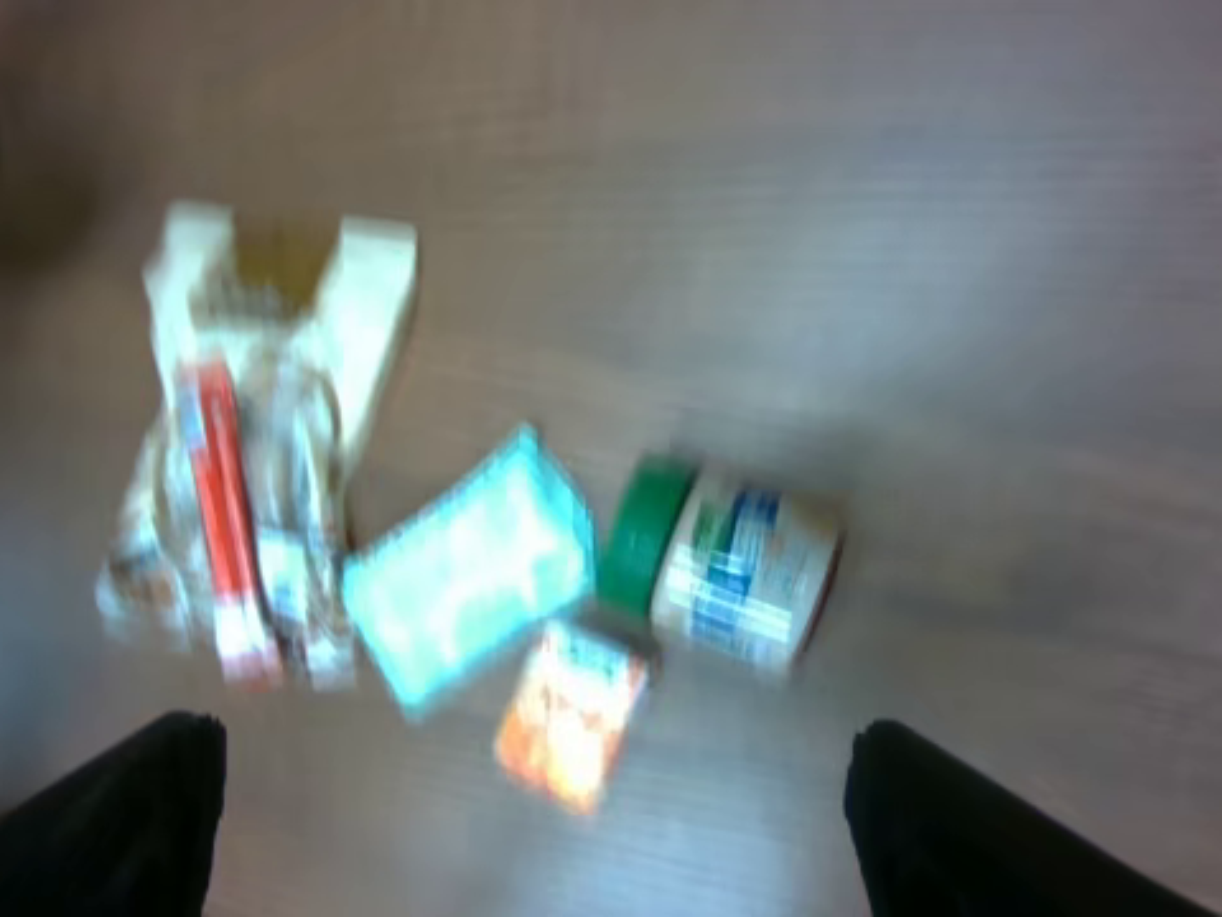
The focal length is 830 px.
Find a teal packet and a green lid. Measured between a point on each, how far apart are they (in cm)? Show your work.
Teal packet: pixel (477, 569), depth ~ 39.4 cm
Green lid: pixel (663, 480), depth ~ 34.8 cm
Offset across the image ~ 9.3 cm
Depth offset = 39.4 - 34.8 = 4.6 cm
Distance = sqrt(offset across the image**2 + depth offset**2) = sqrt(9.3**2 + 4.6**2) = 10.4 cm
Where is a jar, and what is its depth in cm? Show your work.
Position in the image: (719, 556)
Opposite edges: (613, 522), (823, 600)
Size in pixels = sqrt((823 - 613)**2 + (600 - 522)**2) = 224 px
True size ~ 8.7 cm
Depth = focal length * true size / size in pixels = 830 * 8.7 / 224 = 32.2 cm
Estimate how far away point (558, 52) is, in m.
0.396
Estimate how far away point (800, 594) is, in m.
0.309
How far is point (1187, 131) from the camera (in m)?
0.316
